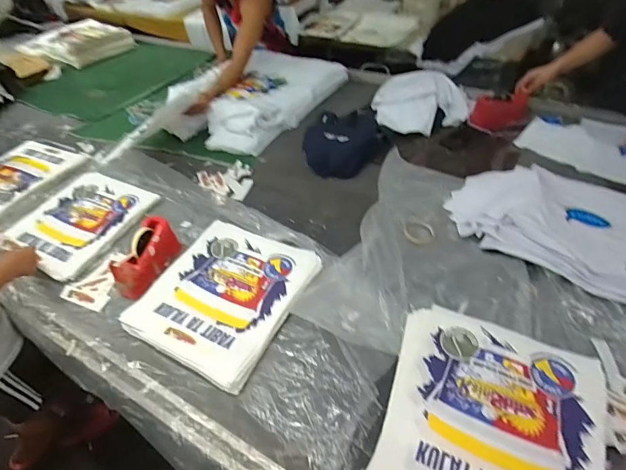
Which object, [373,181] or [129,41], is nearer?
[373,181]

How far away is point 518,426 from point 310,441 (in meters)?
0.37

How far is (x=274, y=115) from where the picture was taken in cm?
149.5

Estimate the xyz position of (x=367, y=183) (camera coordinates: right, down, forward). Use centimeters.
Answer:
(17.5, -16.6, 121.4)

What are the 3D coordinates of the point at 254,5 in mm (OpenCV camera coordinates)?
(-267, -1044, 1703)

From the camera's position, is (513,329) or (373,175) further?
(373,175)

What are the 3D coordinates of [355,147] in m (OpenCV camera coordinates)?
(0.147, -0.307, 1.325)

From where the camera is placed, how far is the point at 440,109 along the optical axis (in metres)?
1.57

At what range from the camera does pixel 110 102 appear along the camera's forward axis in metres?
1.84

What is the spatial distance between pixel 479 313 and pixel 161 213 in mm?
939

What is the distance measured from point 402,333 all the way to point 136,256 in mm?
677

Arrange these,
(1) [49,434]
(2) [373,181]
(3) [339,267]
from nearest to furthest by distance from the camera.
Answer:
1. (3) [339,267]
2. (2) [373,181]
3. (1) [49,434]

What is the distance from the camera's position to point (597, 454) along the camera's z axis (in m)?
0.63

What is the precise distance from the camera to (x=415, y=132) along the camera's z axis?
59.22 inches

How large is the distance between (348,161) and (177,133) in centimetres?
71.1

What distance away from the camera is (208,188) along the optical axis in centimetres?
128.9

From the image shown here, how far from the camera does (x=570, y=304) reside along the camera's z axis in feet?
2.83

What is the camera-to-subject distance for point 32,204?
1.23 metres

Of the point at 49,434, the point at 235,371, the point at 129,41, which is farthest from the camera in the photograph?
the point at 129,41

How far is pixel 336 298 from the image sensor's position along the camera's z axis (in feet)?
2.93

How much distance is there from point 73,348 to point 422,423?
0.75m

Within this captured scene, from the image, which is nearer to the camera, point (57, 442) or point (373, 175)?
point (373, 175)

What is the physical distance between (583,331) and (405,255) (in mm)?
407
